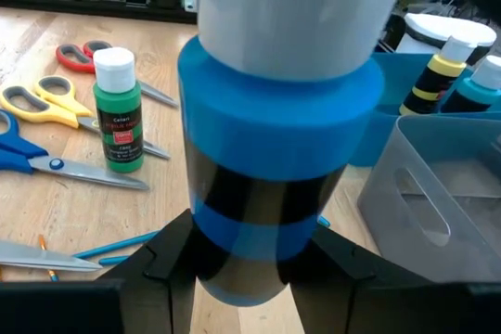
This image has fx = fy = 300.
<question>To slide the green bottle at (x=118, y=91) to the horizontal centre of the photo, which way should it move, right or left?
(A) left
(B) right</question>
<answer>(B) right</answer>
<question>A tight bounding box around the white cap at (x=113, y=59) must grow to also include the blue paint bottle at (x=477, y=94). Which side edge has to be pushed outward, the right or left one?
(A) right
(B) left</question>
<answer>(A) right</answer>
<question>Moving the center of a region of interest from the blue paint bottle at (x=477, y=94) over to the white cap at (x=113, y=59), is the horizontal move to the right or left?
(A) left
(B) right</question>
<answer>(A) left</answer>
